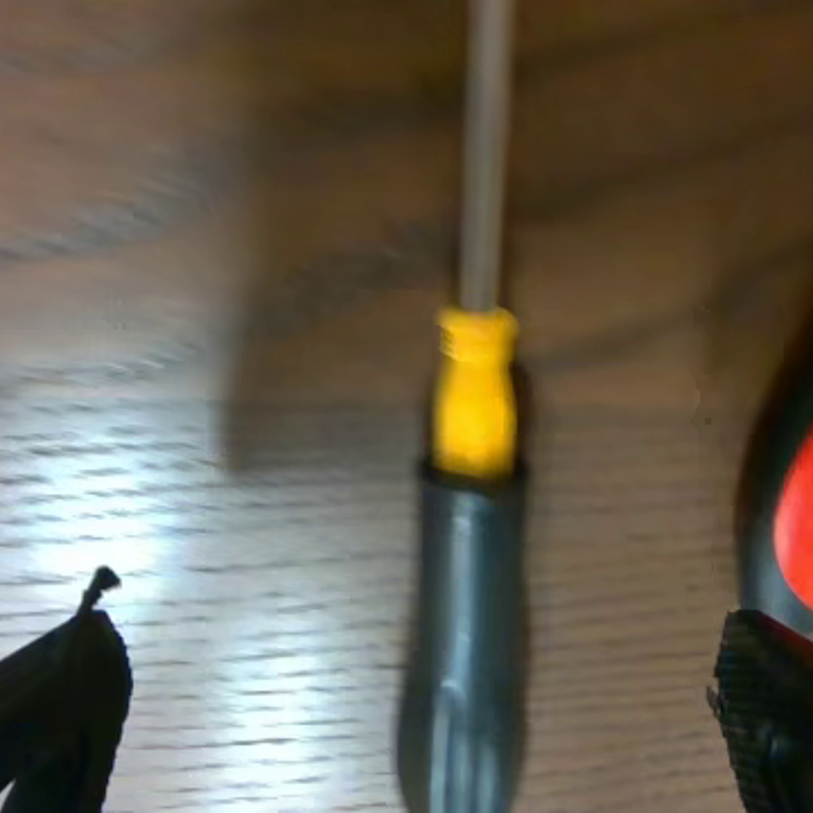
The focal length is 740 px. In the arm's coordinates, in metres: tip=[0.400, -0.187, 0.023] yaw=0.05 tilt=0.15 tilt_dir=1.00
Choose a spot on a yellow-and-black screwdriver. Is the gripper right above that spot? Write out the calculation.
Yellow-and-black screwdriver: at (459, 726)
Spot straight below the gripper: (398, 546)
Error right in the image ≈ 0.009 m
Error up in the image ≈ -0.023 m
Image right, in the arm's axes = (cos(yaw), sin(yaw)) = (cos(0.05), sin(0.05)) = (0.999, 0.050)
Image up, in the arm's axes = (-sin(yaw), cos(yaw)) = (-0.050, 0.999)
Move = error right × image right + error up × image up = 0.009 × (0.999, 0.050) + (-0.023) × (-0.050, 0.999) = (0.010, -0.023) m
Target = tip + move = (0.400, -0.187) + (0.010, -0.023) = (0.410, -0.210) m
Distance to move = √(0.010² + (-0.023)²) = 0.025 m
Lined up (within 0.02 m)? 0.025 ≥ 0.02, so no
